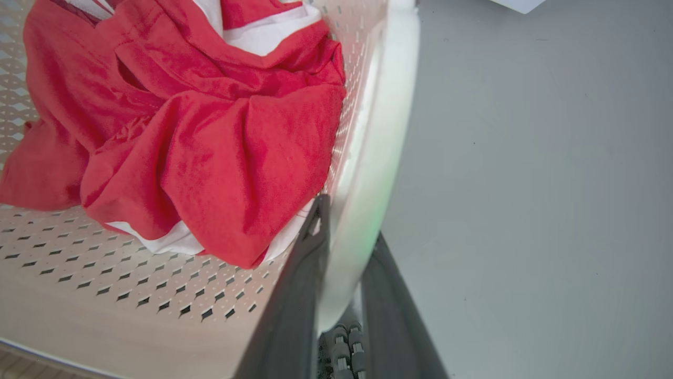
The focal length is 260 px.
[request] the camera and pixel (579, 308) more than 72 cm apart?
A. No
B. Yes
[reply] A
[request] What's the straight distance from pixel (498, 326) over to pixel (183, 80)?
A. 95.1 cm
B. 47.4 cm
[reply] B
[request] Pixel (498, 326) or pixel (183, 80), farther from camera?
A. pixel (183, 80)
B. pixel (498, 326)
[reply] B
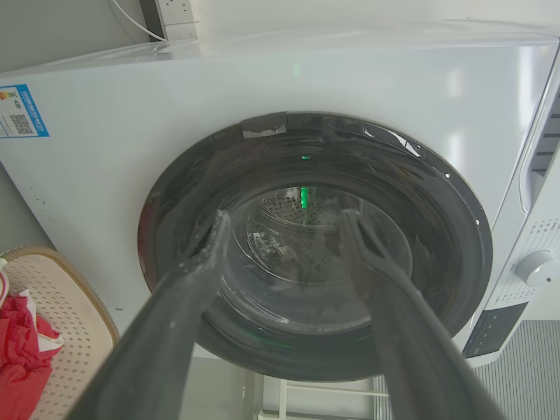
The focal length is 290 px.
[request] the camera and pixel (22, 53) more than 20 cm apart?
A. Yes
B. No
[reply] A
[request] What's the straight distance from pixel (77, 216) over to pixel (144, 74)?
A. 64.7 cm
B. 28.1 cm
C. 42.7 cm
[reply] B
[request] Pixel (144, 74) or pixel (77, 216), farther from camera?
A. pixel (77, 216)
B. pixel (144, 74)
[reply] A
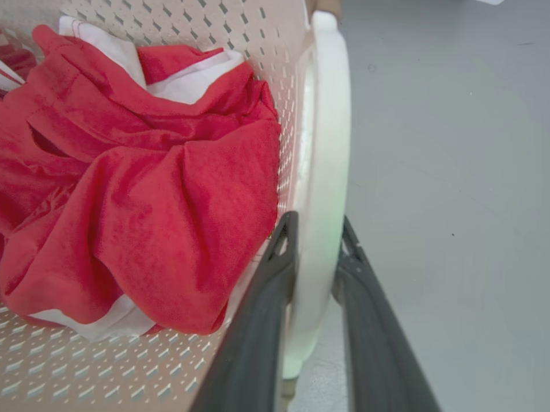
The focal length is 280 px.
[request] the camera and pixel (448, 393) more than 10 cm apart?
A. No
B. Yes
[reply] B
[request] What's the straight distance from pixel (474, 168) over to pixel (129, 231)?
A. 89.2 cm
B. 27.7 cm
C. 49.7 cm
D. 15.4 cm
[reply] B
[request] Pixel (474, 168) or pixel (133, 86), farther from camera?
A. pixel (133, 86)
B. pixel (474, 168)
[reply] B
